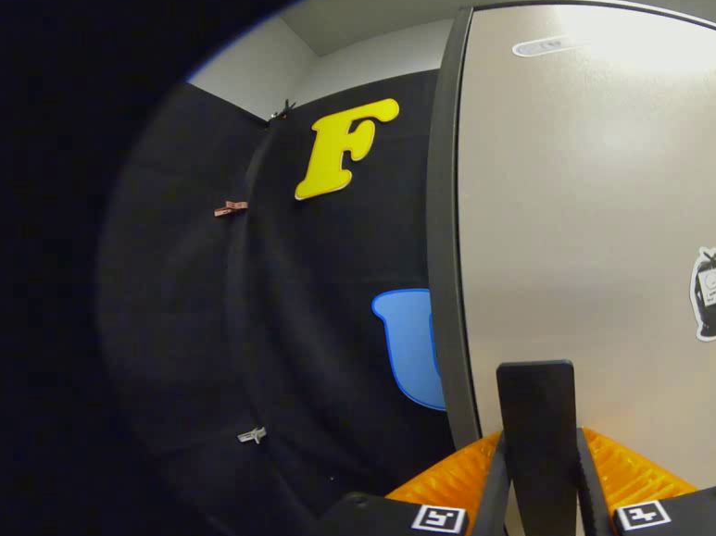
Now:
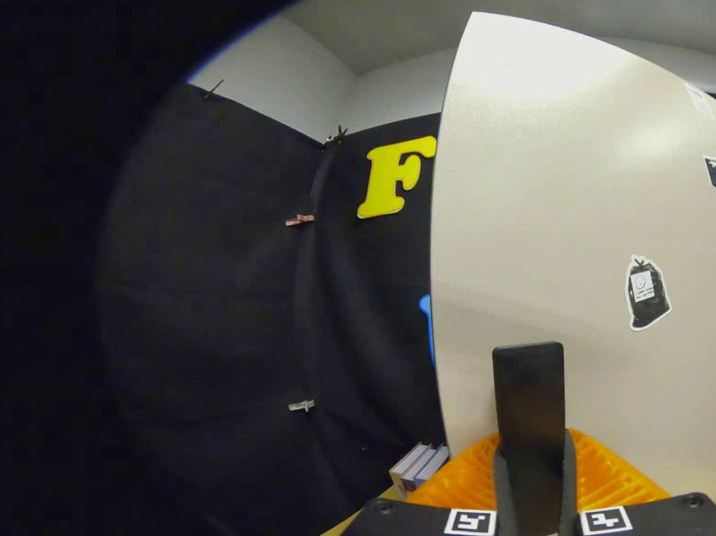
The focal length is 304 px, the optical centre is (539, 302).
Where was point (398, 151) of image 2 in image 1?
[350, 117]
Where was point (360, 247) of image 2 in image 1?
[298, 237]
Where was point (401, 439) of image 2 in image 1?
[369, 468]
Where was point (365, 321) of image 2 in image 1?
[308, 329]
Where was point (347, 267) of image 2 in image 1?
[284, 261]
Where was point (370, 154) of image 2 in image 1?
[317, 124]
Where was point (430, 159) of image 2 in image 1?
[390, 124]
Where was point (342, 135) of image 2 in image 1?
[288, 109]
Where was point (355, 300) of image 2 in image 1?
[294, 303]
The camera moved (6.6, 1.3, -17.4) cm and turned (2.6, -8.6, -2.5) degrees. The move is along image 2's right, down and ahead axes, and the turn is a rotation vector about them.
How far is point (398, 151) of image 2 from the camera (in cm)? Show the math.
In image 1: (350, 117)
Lens distortion: too large to triangulate
Estimated depth ~ 82.5 cm
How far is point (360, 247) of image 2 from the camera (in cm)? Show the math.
In image 1: (298, 237)
Lens distortion: too large to triangulate
Estimated depth ~ 83.4 cm
